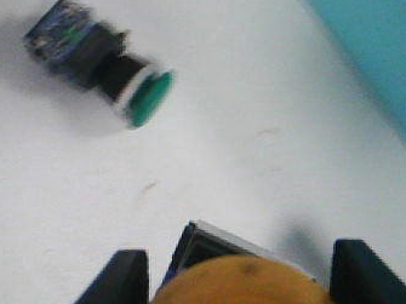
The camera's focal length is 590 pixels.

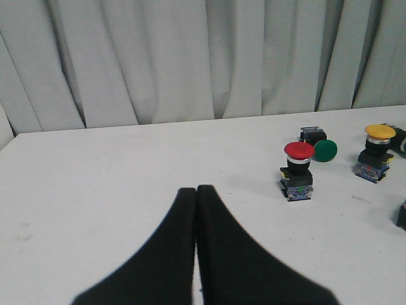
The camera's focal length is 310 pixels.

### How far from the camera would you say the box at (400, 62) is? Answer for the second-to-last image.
about 0.328 metres

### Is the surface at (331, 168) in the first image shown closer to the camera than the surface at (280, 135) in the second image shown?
yes

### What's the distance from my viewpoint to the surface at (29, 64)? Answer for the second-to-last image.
about 0.351 metres

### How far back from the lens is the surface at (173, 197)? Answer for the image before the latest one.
about 0.357 metres

